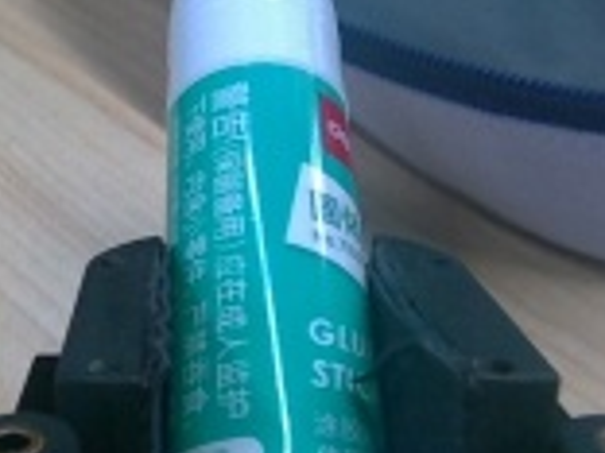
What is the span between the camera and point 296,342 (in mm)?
87

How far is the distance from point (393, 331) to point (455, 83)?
2.89 inches

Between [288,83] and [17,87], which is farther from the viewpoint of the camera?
[17,87]

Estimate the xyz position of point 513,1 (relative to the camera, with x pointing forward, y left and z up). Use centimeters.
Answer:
(21.7, -5.1, 5.5)

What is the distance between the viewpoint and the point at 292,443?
8.1 centimetres

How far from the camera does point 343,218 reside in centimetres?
10.0

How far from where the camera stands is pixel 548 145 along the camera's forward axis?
14.9 centimetres

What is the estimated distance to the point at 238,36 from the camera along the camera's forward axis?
0.394 ft

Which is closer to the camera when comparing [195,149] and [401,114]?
[195,149]

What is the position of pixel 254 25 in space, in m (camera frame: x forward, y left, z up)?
(0.122, 0.007, 0.029)

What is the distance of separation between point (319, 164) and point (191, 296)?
0.077 feet

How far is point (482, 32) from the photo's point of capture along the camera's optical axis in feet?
0.683

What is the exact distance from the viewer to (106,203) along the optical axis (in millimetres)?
177

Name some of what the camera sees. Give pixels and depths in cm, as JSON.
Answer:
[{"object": "green-and-white glue stick", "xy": [273, 300], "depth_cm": 8.9}]

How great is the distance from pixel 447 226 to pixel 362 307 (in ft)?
0.287

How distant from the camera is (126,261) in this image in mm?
92

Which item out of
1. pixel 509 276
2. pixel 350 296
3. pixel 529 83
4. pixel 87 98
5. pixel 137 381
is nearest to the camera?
pixel 137 381

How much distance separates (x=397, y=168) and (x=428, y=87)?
38 mm
